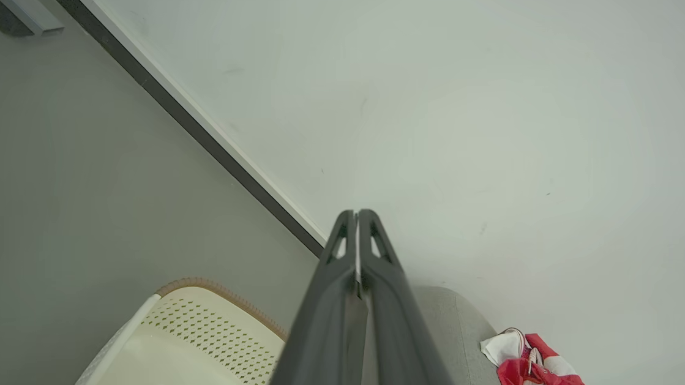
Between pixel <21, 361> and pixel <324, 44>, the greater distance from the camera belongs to pixel <324, 44>.
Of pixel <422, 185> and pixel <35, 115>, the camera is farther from pixel <422, 185>.
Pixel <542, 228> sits 71.9 cm from the camera.
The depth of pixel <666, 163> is 58.5 cm.
